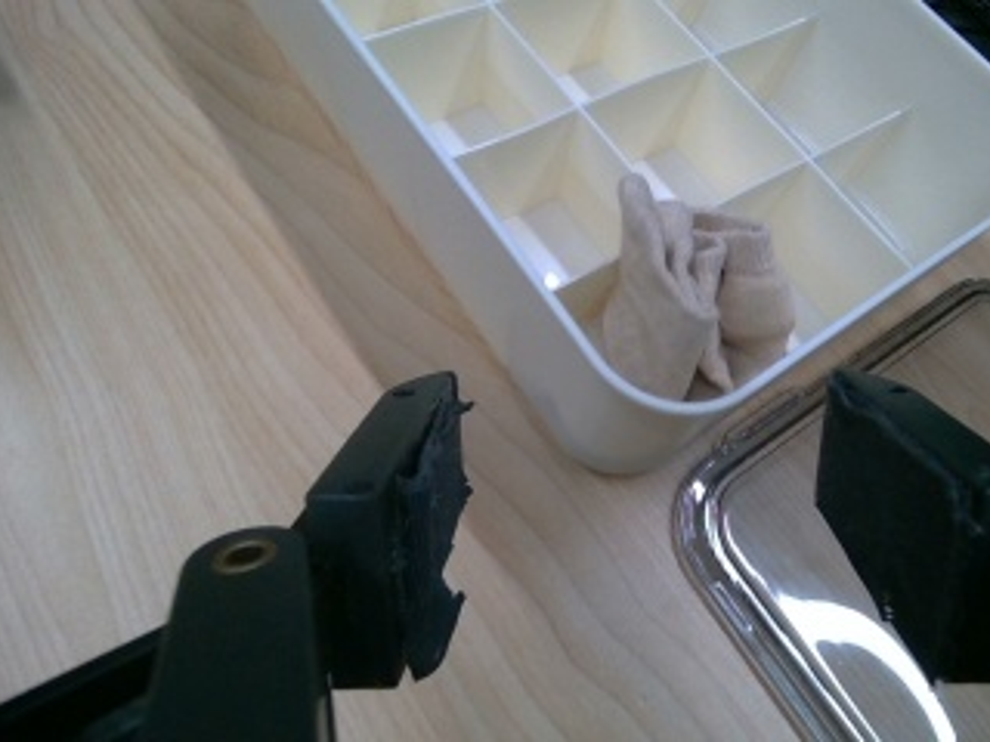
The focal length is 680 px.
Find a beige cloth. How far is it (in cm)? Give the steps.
Position in the image: (697, 326)
Edge pixels: (621, 281), (789, 306)
Size in the image = sqrt((789 - 621)**2 + (306 - 281)**2) = 170 px
True size ~ 5.1 cm
Distance from the camera = focal length * true size / size in the image = 680 * 5.1 / 170 = 20.4 cm
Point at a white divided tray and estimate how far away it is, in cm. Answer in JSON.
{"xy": [809, 115], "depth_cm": 30.1}
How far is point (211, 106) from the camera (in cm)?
26.5
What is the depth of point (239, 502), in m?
0.204
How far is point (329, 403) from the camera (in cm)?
22.2
